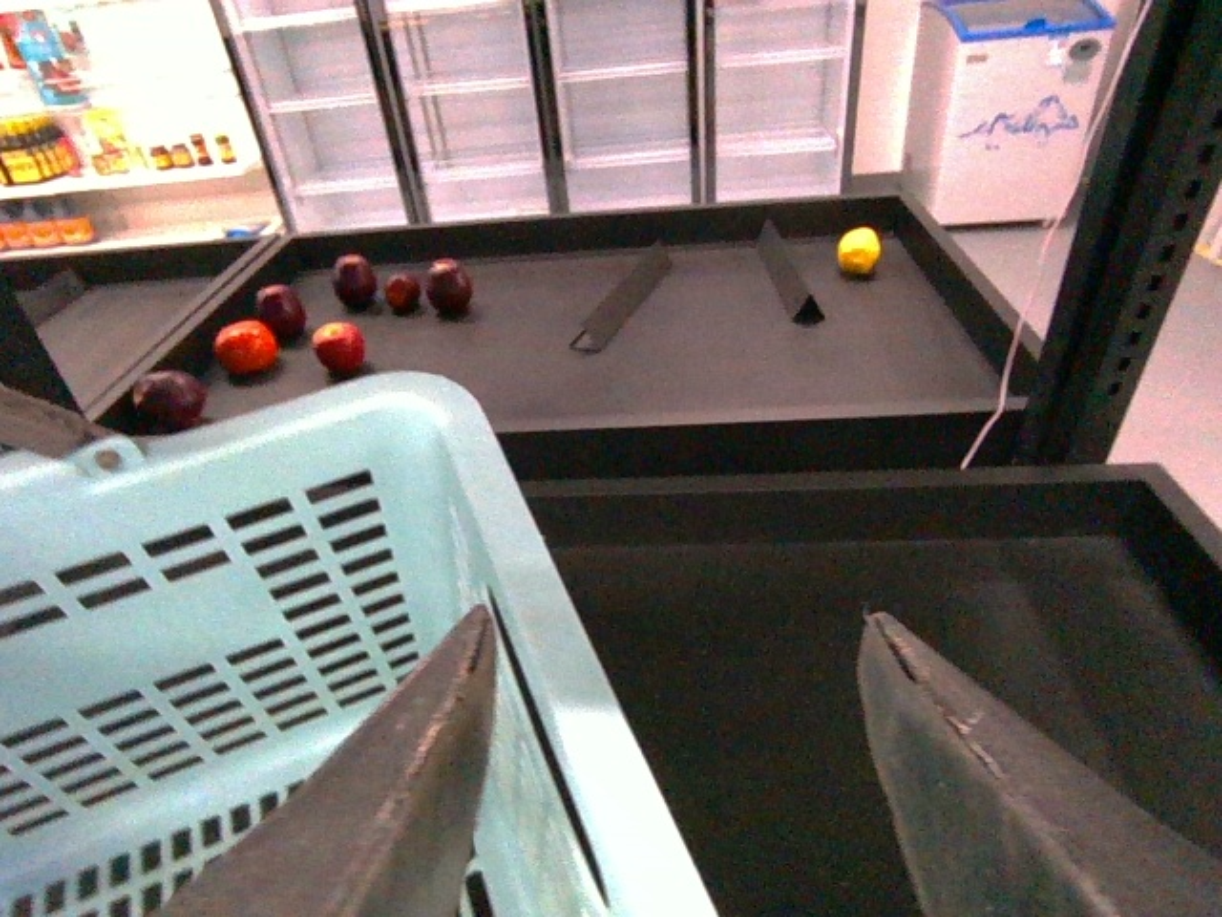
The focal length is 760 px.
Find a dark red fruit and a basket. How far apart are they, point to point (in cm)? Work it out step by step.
Dark red fruit: at (447, 285), depth ≈ 122.9 cm
Basket: at (218, 597), depth ≈ 30.7 cm
Gap in the image plane ≈ 36.3 cm
Depth gap = 122.9 − 30.7 = 92.2 cm
Straight-line distance = √(gap in the image plane² + depth gap²) = √(36.3² + 92.2²) = 99.1 cm
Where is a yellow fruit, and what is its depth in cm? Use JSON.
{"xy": [860, 249], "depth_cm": 123.0}
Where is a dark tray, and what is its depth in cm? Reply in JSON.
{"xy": [1066, 587], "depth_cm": 68.4}
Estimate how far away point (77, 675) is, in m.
0.30
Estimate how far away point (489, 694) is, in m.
0.10
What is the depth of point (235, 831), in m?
0.38
